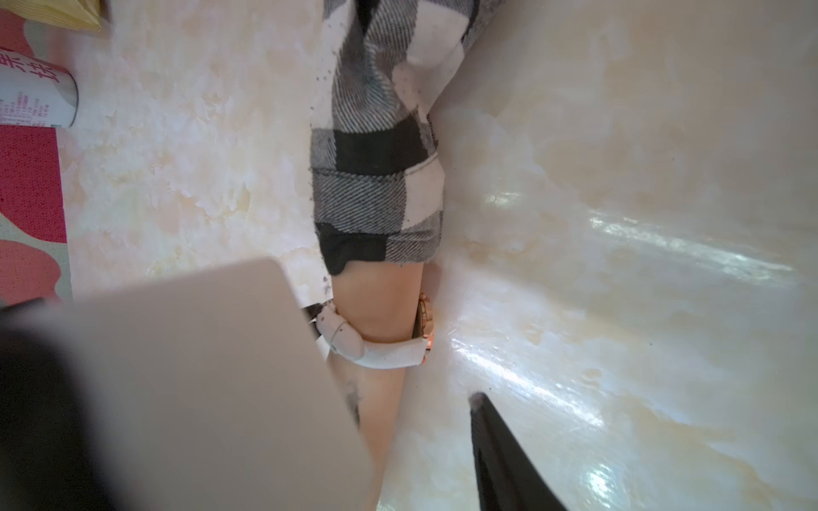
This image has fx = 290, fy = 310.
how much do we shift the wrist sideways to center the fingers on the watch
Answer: 1.3 cm to the left
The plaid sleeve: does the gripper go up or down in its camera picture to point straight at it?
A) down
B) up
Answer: B) up
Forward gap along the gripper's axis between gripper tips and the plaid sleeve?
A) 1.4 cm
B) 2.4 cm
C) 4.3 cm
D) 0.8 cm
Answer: C) 4.3 cm
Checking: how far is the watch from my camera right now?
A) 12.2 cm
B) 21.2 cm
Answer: A) 12.2 cm
